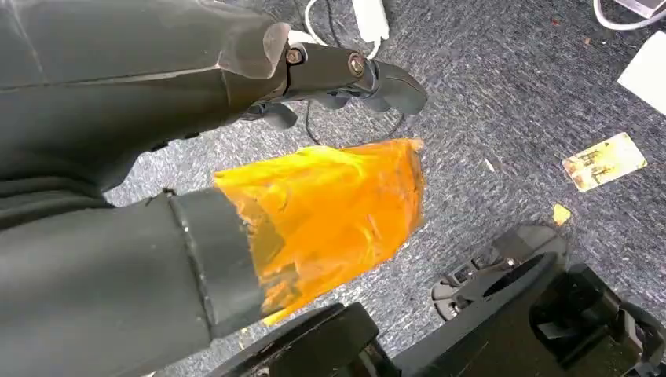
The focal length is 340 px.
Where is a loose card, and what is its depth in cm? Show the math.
Pixel: (605, 161)
Opposite edges: (595, 145), (612, 179)
Size in the image = sqrt((612 - 595)^2 + (179 - 145)^2) = 38 px
True size: about 5.5 cm
Distance from the camera = focal length * true size / size in the image = 340 * 5.5 / 38 = 49.2 cm
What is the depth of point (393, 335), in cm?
67.8
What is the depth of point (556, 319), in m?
0.186
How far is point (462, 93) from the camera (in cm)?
59.3
